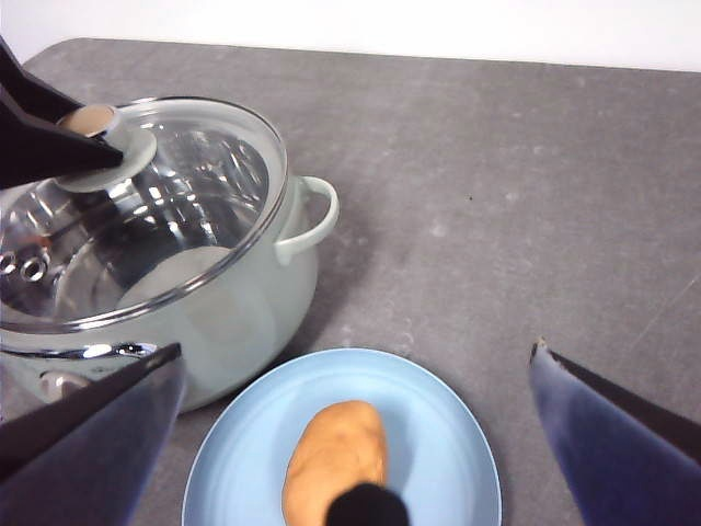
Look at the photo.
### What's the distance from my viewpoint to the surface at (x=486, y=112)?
approx. 615 millimetres

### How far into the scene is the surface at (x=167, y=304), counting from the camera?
approx. 290 millimetres

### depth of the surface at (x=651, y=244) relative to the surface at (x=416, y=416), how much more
approx. 87 millimetres

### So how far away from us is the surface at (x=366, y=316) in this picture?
approx. 433 millimetres

